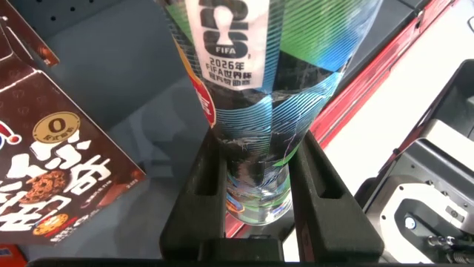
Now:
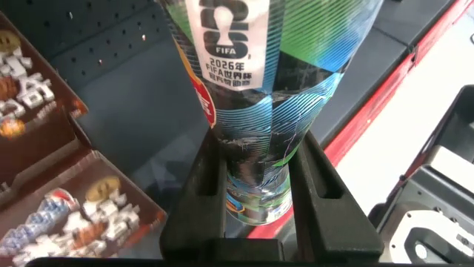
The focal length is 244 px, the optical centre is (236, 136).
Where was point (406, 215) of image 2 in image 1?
[399, 187]
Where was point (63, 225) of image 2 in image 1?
[6, 169]
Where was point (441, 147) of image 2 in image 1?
[437, 121]
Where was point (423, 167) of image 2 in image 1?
[418, 140]
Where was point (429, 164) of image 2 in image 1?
[425, 137]
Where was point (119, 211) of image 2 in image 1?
[84, 161]
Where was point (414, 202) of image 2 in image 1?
[407, 175]
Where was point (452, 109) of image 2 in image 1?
[452, 83]
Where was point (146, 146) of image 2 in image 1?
[124, 102]
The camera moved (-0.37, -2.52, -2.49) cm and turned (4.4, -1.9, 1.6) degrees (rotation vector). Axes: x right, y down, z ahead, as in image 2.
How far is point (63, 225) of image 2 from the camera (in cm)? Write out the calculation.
In image 1: (6, 169)
Lens distortion: small
With the camera's turn undone = (6, 169) rotated by (-4.4, 1.9, -1.6) degrees = (19, 193)
Parallax in x = 19 - 63 = -44 px
Pixels from centre = 19 - 236 = -217 px
Depth = (focal length * move right - pixels from centre * move ahead) / parallax = (244 * (-0.37) - (-217) * (-2.49)) / (-44) = (-90.28 - 540.33) / (-44) = -630.61 / (-44) = 14.3 cm
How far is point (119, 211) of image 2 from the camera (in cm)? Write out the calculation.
In image 1: (84, 161)
Lens distortion: small
With the camera's turn undone = (84, 161) rotated by (-4.4, 1.9, -1.6) degrees = (94, 184)
Parallax in y = 184 - 211 = -27 px
Pixels from centre = 184 - 136 = 48 px
Depth = (focal length * move down - pixels from centre * move ahead) / parallax = (244 * (-2.52) - 48 * (-2.49)) / (-27) = (-614.88 - (-119.52)) / (-27) = -495.36 / (-27) = 18.3 cm
